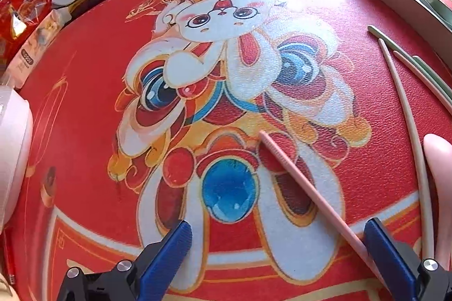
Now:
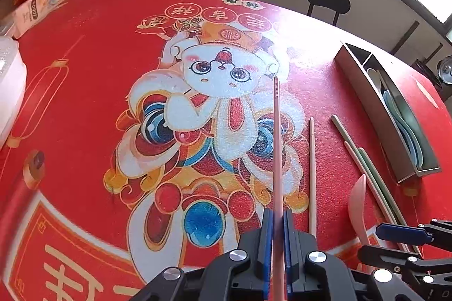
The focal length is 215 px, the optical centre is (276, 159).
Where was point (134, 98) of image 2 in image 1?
[131, 74]
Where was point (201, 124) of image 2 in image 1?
[208, 71]
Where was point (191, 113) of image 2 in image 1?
[194, 64]
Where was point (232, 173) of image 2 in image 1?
[256, 114]
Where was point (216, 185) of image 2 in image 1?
[238, 133]
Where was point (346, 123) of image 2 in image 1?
[388, 33]
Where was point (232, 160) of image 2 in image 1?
[254, 97]
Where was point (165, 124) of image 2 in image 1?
[166, 85]
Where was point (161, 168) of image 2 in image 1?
[166, 134]
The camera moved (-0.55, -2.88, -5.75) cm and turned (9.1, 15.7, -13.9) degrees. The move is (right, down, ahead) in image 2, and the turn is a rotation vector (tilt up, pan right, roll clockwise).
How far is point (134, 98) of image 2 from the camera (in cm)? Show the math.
Same point in image 1: (131, 74)
Lens distortion: too large to triangulate
Depth ≈ 19.3 cm
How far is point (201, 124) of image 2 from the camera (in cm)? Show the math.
Same point in image 1: (208, 71)
Lens distortion: too large to triangulate
Depth ≈ 20.9 cm
